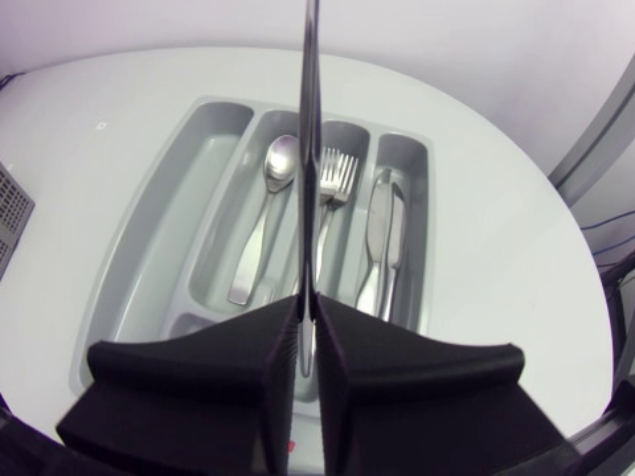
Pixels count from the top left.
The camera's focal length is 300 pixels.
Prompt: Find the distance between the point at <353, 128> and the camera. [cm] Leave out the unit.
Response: 31.0

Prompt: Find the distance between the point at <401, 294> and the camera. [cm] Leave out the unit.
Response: 27.1

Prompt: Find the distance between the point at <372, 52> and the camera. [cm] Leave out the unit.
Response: 49.1

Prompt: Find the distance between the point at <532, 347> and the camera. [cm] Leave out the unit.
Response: 25.7

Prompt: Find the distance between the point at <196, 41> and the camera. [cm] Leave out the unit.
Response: 50.2

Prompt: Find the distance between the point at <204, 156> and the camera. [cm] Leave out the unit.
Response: 34.3

